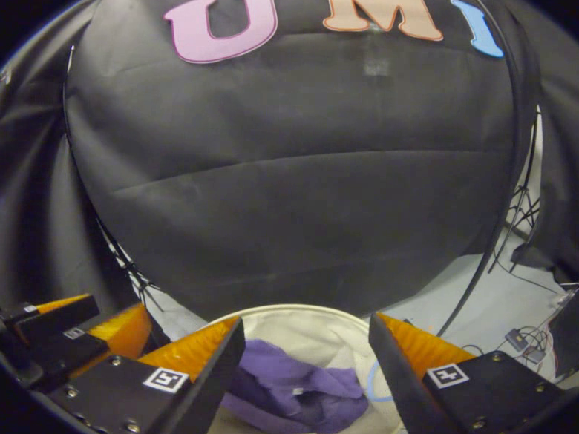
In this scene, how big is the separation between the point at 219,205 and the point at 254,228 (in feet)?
0.34

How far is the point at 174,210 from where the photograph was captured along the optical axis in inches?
20.61

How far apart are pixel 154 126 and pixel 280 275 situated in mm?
554

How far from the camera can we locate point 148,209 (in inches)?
20.10

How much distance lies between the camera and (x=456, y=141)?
1.617ft

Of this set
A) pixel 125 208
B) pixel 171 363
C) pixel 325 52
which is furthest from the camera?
pixel 125 208

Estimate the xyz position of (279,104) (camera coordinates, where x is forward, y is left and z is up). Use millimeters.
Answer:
(457, 25, 271)

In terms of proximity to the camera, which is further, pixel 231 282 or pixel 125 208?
pixel 231 282

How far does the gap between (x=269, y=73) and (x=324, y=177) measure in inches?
11.70

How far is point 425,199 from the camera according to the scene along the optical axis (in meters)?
0.58

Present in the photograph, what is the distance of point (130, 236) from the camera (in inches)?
20.54

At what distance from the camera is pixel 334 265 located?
26.04 inches

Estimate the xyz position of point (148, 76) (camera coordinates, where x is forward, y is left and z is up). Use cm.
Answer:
(39.5, 34.1, 37.8)

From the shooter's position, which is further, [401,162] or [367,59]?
[401,162]

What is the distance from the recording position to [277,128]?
1.572ft

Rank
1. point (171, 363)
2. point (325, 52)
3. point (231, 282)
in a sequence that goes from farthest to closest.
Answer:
point (231, 282) → point (325, 52) → point (171, 363)

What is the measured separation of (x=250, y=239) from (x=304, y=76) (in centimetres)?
45.1

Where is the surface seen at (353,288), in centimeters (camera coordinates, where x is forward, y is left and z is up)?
(73.4, -21.0, -27.0)

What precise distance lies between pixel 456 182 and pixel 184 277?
84.3cm

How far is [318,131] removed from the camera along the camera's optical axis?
0.48 meters

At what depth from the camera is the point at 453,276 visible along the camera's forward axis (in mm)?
950

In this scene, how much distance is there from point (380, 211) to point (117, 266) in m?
0.74

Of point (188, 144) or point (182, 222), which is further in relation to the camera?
point (182, 222)
